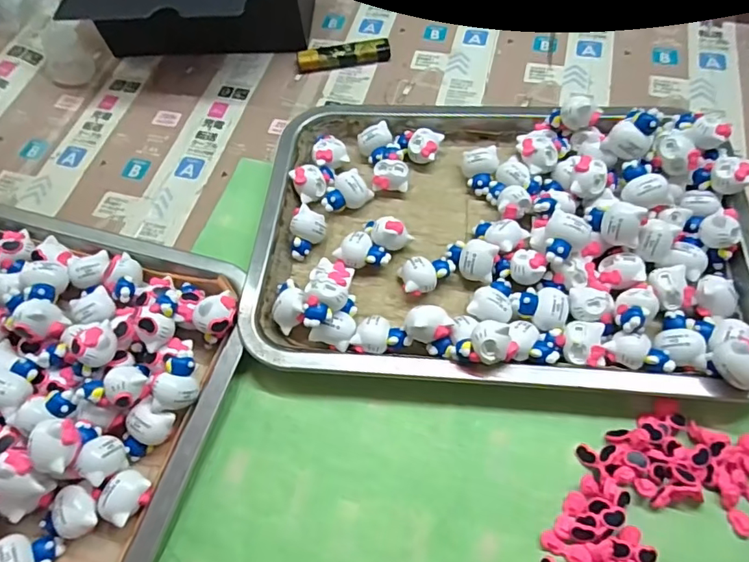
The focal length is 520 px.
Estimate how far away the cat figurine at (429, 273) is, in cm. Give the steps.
Opposite edges: (397, 271), (454, 271)
Actual size ≈ 3.6 cm
Size in the image = 454 − 397 = 57 px
Distance = focal length × actual size ÷ size in the image = 520 × 3.6 ÷ 57 = 32.8 cm
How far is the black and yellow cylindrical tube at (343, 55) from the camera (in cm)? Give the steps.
Opposite edges: (296, 62), (390, 49)
Actual size ≈ 8.2 cm
Size in the image = √((390 − 296)² + (62 − 49)²) = 95 px
Distance = focal length × actual size ÷ size in the image = 520 × 8.2 ÷ 95 = 44.9 cm
